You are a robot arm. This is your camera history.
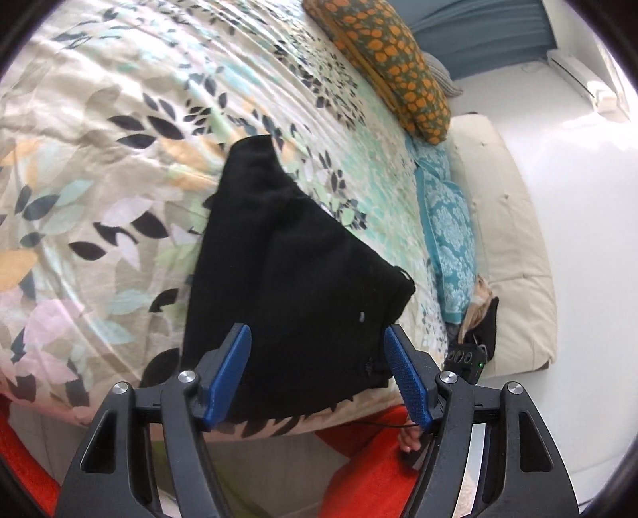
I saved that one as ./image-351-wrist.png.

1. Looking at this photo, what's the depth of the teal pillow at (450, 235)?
Approximately 847 millimetres
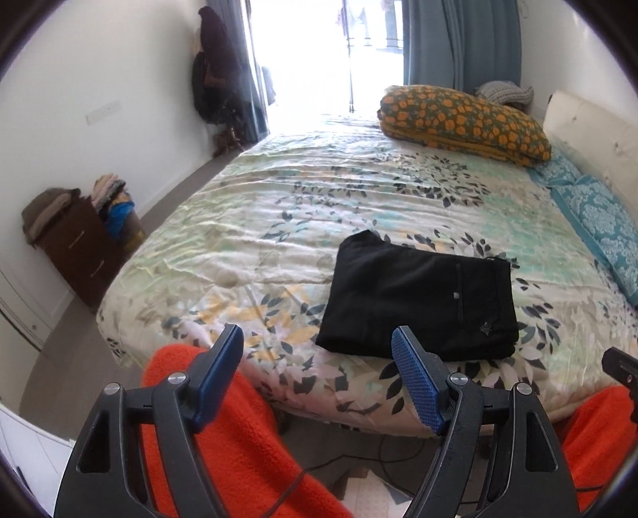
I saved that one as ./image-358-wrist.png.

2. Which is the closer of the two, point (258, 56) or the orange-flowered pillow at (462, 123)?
The orange-flowered pillow at (462, 123)
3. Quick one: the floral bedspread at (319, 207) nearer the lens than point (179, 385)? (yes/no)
No
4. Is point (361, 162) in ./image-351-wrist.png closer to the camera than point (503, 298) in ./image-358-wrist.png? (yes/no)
No
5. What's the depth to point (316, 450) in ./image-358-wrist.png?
Approximately 575 millimetres
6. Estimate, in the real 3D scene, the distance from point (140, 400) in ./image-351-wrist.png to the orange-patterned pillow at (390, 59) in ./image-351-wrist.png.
Approximately 1113 millimetres
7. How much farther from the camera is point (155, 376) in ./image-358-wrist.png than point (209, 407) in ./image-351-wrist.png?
166 millimetres
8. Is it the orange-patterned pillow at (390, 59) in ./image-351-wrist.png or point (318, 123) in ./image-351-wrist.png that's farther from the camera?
The orange-patterned pillow at (390, 59) in ./image-351-wrist.png
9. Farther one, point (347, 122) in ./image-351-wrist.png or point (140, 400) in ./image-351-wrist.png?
Point (347, 122) in ./image-351-wrist.png
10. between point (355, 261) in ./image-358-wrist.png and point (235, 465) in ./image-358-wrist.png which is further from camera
Point (355, 261) in ./image-358-wrist.png
